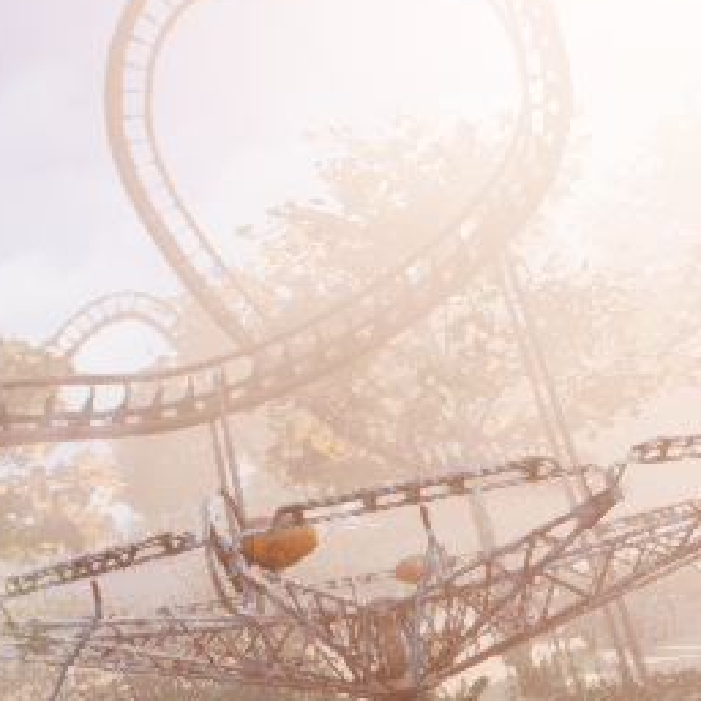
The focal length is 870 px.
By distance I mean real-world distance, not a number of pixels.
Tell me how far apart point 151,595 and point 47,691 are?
18354 millimetres

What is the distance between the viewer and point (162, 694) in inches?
1258

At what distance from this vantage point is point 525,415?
40.5 m

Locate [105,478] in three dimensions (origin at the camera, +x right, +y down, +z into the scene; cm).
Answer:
(-1241, 644, 4177)

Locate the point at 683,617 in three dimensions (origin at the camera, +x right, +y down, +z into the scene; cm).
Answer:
(1171, 993, 3533)

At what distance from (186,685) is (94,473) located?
10.9 m

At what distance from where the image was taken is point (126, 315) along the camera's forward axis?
55769mm

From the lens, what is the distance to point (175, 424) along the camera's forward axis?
20492 mm

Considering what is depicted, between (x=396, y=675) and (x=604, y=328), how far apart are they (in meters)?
26.6

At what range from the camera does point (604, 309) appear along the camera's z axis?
2907 cm

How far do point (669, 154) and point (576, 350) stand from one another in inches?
1326

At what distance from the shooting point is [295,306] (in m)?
36.4

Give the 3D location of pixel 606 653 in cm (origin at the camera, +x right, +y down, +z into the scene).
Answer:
(814, 1024, 3163)

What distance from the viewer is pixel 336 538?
3007 inches

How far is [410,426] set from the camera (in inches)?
1241

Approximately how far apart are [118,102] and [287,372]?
1082 cm

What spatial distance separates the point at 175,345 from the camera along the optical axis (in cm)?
5611
